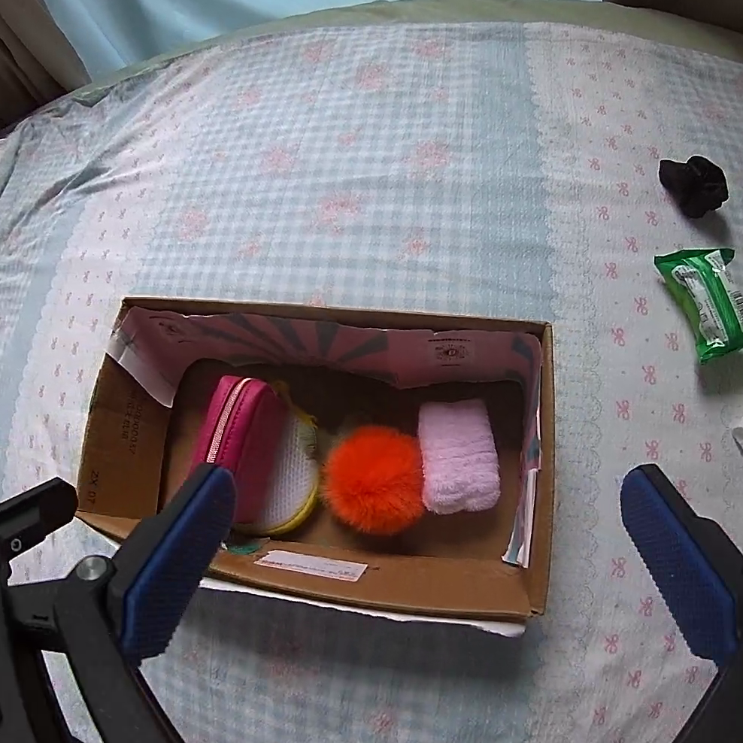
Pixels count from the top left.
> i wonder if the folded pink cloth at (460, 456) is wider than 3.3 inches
no
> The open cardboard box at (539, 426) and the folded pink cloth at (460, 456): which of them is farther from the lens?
the folded pink cloth
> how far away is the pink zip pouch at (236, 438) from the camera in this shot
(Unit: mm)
270 millimeters
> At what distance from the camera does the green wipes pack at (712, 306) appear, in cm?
30.7 centimeters
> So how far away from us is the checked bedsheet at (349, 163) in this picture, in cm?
44.8 centimeters
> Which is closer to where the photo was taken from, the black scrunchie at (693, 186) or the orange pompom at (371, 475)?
the orange pompom
